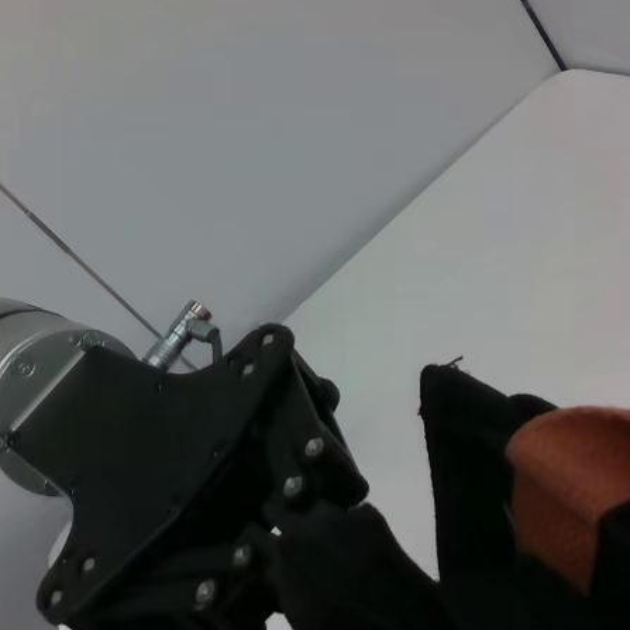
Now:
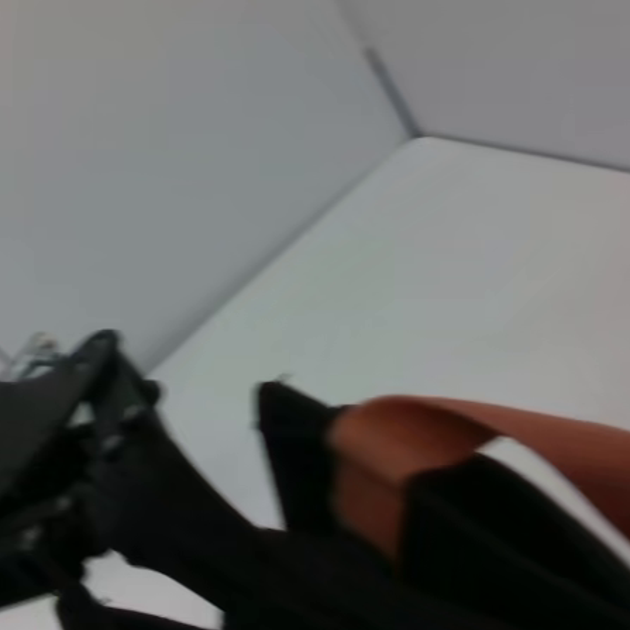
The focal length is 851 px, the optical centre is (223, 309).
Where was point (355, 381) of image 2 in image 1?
[498, 337]
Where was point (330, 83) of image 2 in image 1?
[470, 13]
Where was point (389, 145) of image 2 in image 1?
[534, 79]
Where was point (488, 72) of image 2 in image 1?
out of view
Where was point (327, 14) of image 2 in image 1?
out of view
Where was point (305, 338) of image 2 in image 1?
[440, 290]
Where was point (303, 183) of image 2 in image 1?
[438, 123]
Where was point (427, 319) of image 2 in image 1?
[580, 270]
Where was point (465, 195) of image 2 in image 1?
[623, 132]
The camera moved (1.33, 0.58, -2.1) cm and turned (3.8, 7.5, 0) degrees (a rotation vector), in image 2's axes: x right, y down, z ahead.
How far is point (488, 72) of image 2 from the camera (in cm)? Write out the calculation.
Same point in image 1: out of view, so can't triangulate
Estimated depth ≈ 68.9 cm
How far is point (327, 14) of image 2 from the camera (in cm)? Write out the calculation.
Same point in image 1: out of view, so can't triangulate
Estimated depth ≈ 75.9 cm
